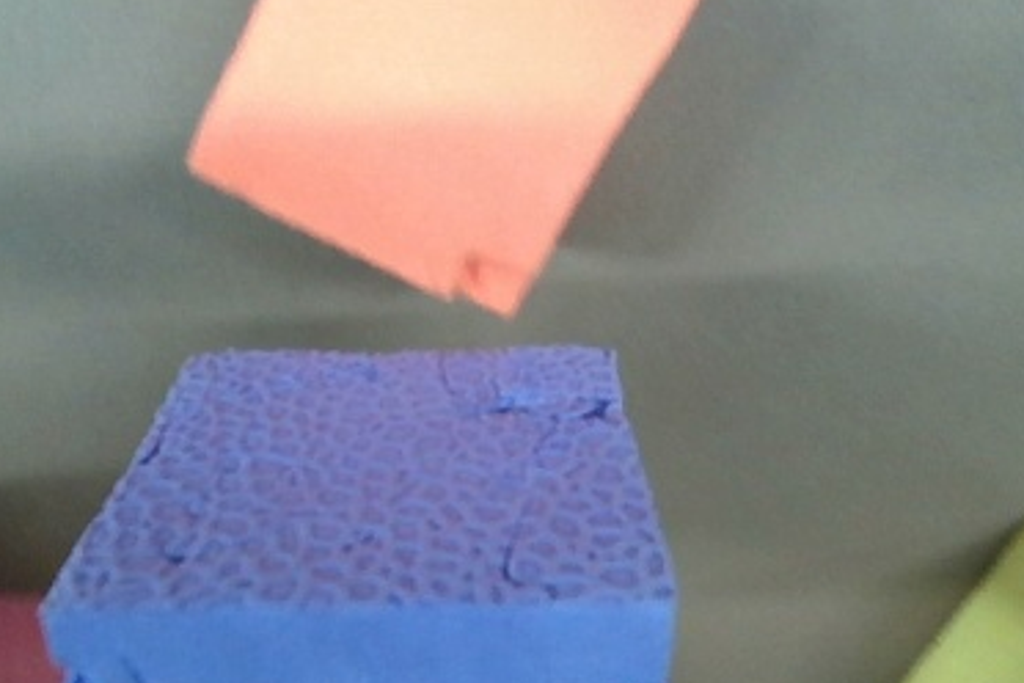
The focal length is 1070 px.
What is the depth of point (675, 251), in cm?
22.8
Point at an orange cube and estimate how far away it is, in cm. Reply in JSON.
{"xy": [452, 48], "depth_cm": 16.2}
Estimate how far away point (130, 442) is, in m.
0.254
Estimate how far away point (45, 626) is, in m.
0.102
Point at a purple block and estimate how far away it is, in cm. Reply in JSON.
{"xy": [361, 615], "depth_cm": 9.9}
